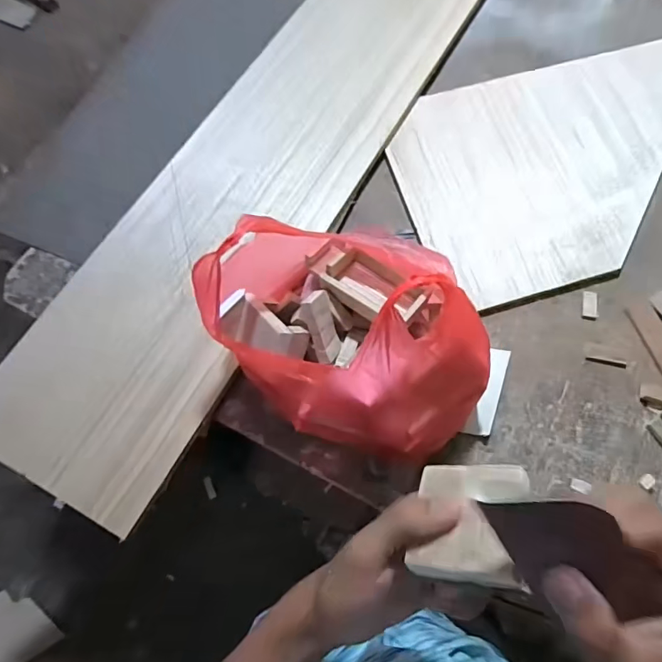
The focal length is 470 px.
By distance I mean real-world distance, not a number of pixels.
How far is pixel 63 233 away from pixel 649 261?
40.35 inches

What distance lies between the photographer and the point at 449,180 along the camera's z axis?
818 millimetres

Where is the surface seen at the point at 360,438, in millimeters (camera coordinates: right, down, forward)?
(41, 139, 605)

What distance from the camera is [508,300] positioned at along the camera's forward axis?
72.9 cm

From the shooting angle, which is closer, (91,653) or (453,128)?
(453,128)

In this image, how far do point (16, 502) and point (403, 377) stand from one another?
150.6 cm

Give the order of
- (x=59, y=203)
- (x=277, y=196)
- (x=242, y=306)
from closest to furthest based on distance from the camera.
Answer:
(x=242, y=306) → (x=277, y=196) → (x=59, y=203)

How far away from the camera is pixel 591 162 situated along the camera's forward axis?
2.630 ft

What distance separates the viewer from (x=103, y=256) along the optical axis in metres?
0.802

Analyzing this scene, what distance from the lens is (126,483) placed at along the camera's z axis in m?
0.679

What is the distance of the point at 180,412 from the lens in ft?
2.301

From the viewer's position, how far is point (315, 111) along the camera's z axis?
2.978 ft

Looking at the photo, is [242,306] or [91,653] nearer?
[242,306]

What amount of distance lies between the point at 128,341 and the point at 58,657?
1.095 metres

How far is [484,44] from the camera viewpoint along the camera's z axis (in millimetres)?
939

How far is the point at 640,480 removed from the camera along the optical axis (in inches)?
24.10

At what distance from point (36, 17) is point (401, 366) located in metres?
2.506

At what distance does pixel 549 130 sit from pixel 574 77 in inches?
5.34

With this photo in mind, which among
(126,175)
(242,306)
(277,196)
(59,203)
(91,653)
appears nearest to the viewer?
(242,306)

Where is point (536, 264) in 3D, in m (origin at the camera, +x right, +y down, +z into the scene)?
(0.338, -0.109, 0.741)

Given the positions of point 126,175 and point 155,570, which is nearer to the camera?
point 126,175

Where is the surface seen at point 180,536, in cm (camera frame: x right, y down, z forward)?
(-42.7, 59.6, 142.0)

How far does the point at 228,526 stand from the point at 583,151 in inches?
53.54
